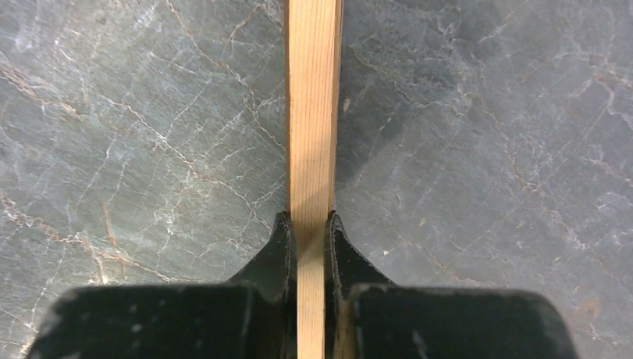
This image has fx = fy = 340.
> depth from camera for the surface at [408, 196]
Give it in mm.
164
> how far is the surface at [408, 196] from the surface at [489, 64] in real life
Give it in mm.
68
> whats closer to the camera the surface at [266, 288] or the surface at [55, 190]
surface at [266, 288]
